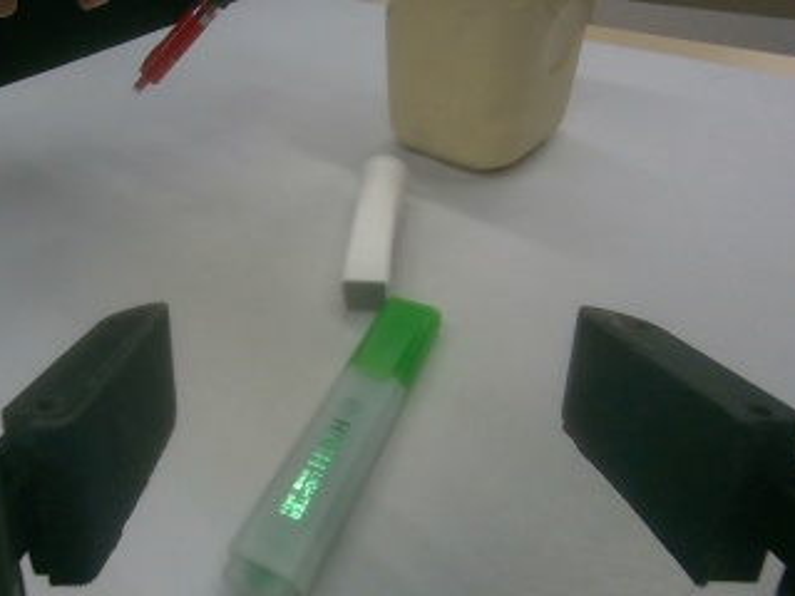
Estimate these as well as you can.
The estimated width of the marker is 2 centimetres.
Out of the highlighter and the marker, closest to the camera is the highlighter.
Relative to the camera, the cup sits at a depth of 26 centimetres.
